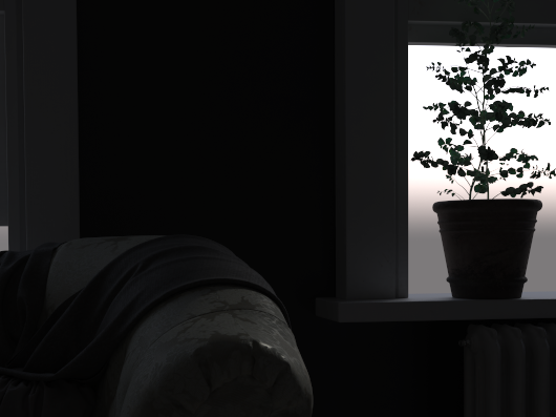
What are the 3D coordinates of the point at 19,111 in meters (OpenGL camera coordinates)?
(-0.88, 0.33, -3.13)

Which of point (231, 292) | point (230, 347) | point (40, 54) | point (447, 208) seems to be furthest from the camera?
point (447, 208)

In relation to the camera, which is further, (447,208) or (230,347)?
(447,208)

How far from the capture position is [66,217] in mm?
3103

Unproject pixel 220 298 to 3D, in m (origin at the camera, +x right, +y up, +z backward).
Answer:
(-0.12, -0.19, -1.93)

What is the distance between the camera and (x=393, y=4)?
3385 mm

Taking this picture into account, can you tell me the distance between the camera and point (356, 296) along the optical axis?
10.9 feet

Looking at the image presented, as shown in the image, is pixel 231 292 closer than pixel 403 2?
Yes

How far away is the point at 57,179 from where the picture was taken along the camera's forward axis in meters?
3.10

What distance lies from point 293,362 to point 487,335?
1658 millimetres

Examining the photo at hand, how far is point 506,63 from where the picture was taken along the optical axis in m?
3.36

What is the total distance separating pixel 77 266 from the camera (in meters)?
2.40

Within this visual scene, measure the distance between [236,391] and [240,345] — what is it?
3.4 inches

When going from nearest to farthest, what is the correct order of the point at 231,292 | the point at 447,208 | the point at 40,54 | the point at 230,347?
the point at 230,347 → the point at 231,292 → the point at 40,54 → the point at 447,208

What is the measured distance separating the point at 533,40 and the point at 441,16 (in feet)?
1.27

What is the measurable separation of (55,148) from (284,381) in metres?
1.72

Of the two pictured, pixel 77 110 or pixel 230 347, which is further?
pixel 77 110

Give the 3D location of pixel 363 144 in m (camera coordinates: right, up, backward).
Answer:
(0.30, 0.22, -3.34)

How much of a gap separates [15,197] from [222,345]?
1.67 metres

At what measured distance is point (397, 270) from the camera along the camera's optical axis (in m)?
3.40

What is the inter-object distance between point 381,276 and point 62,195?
115cm

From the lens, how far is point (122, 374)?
196cm

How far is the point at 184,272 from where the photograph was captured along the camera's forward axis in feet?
6.81
